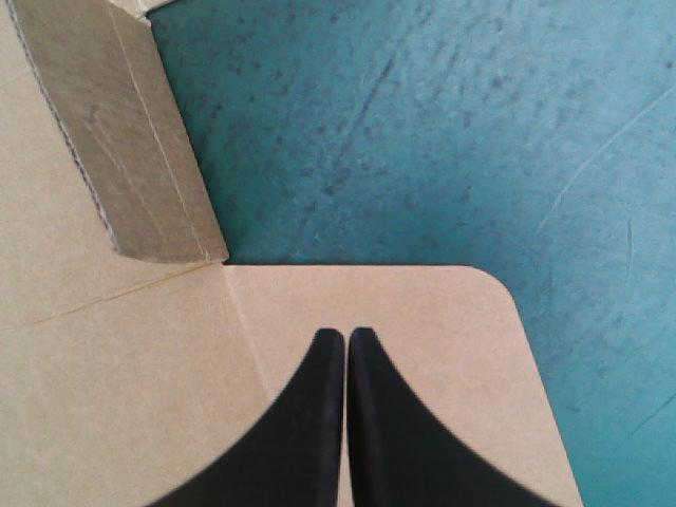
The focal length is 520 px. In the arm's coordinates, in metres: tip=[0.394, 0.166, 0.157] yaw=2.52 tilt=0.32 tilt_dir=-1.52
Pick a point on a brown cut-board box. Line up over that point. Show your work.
Brown cut-board box: pixel (139, 364)
Spot straight below the gripper: (381, 294)
Error right in the image ≈ -0.100 m
Error up in the image ≈ -0.036 m
Image right, in the arm's axes = (cos(yaw), sin(yaw)) = (cos(2.52), sin(2.52)) = (-0.813, 0.582)
Image up, in the arm's axes = (-sin(yaw), cos(yaw)) = (-0.582, -0.813)
Move = error right × image right + error up × image up = -0.100 × (-0.813, 0.582) + (-0.036) × (-0.582, -0.813) = (0.102, -0.029) m
New position = tip + move = (0.394, 0.166) + (0.102, -0.029) = (0.496, 0.137) m
Distance to move = √(0.102² + (-0.029)²) = 0.106 m
Lined up to begin with (within 0.02 m)? 0.106 ≥ 0.02, so no
